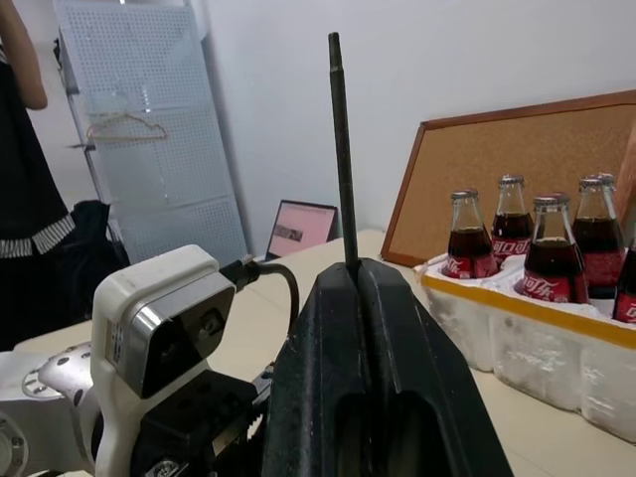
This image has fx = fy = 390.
camera depth of pixel <148, 266> = 0.14m
3D dist pixel <148, 266> to pixel <484, 146> = 0.64m
depth at pixel <539, 200> = 0.34m
estimated 3D distance, pixel <518, 383> to pixel <580, 236> = 0.15m
pixel <456, 288> distance from lens = 0.40m
which farther pixel <484, 146> or pixel <518, 383> = Pixel <484, 146>
pixel <467, 328> camera depth = 0.40m
real distance pixel <539, 200> to pixel <456, 288> = 0.12m
